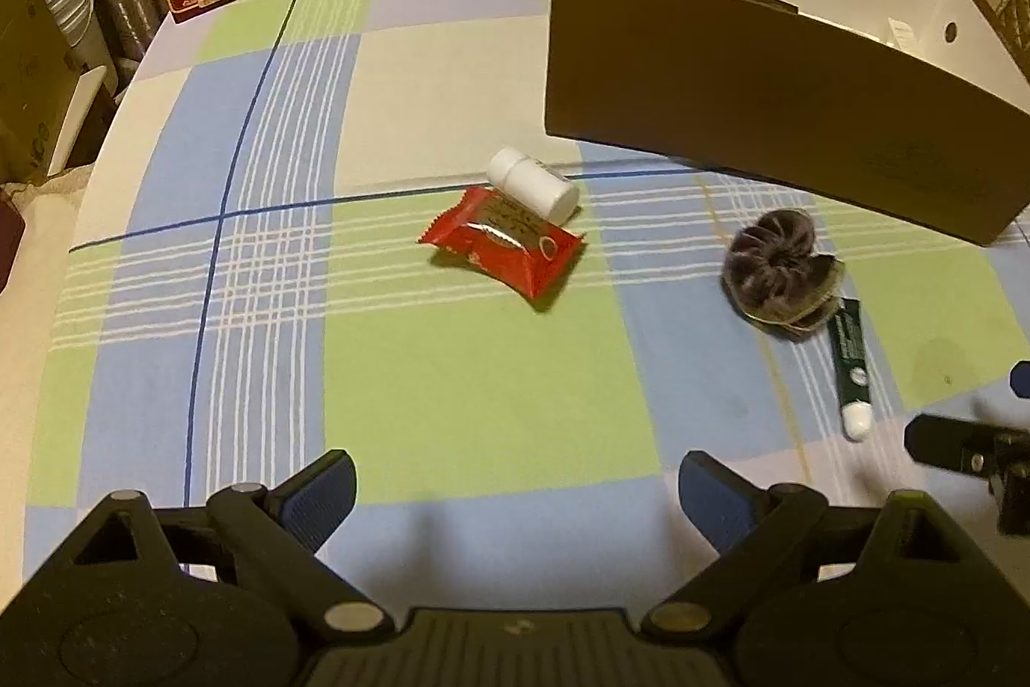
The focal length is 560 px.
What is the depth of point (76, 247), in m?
0.286
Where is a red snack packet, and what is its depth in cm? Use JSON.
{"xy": [501, 239], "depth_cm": 26.1}
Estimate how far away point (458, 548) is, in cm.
21.6
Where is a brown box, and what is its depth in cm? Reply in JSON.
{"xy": [942, 134], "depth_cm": 23.7}
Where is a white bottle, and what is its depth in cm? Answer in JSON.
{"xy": [514, 176], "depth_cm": 28.5}
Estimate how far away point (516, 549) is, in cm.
21.6
